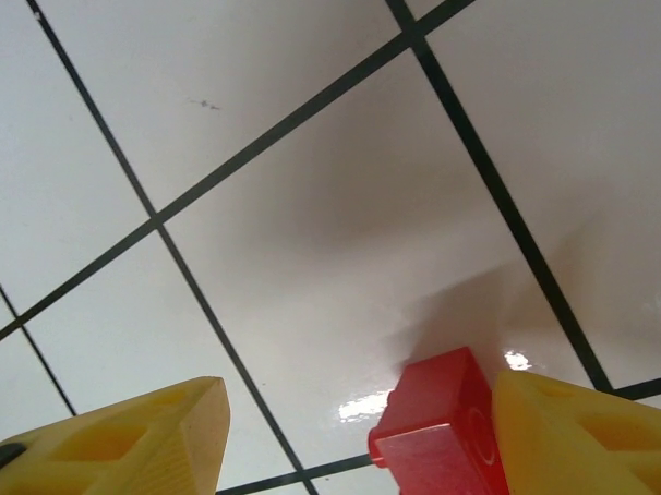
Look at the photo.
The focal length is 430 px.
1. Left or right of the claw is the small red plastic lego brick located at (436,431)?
It's right for the small red plastic lego brick located at (436,431).
